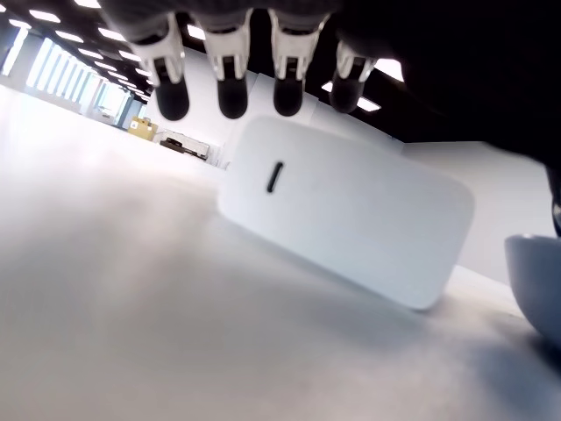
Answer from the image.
How far off is the charger seen at (x=341, y=219) from whoever took this picture?
7.8 centimetres

farther from camera: pixel (x=443, y=256) or pixel (x=272, y=148)?
Pixel (x=272, y=148)

Camera-to-pixel (x=371, y=187) range?
7.5 centimetres

How far off is pixel (x=377, y=187) from whoever took this picture?
7.4 centimetres

How far apart are the charger seen at (x=341, y=219) and pixel (x=450, y=246) in real space, point to point?
2.4 centimetres

Give me the depth of pixel (x=421, y=213).
7.0 centimetres

Work out how far pixel (x=416, y=300) is from the camera's viewpoint.
6.9 centimetres

